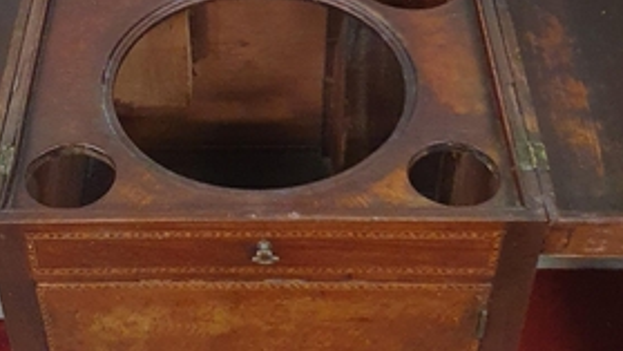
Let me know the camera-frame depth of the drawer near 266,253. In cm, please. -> about 146.7 centimetres
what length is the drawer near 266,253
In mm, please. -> about 393 millimetres
